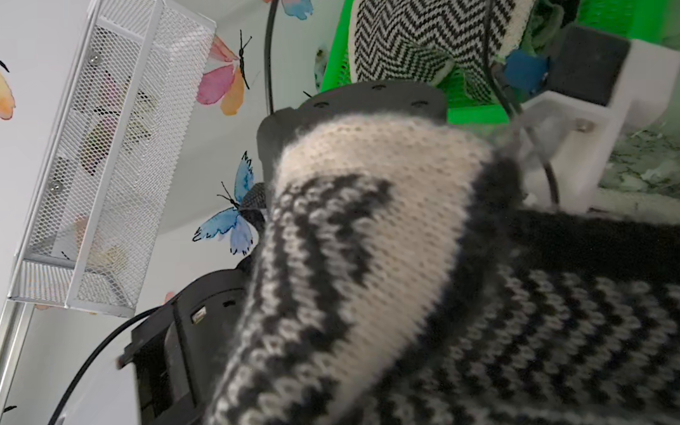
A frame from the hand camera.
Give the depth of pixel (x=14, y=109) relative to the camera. Approximately 430 mm
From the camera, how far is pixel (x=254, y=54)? Approximately 584 mm
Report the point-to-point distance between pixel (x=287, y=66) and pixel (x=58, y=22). Approximately 305 mm
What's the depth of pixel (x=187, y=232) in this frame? Approximately 568 mm
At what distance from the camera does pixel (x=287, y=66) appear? Approximately 616 mm
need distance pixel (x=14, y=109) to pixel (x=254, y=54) Approximately 313 mm
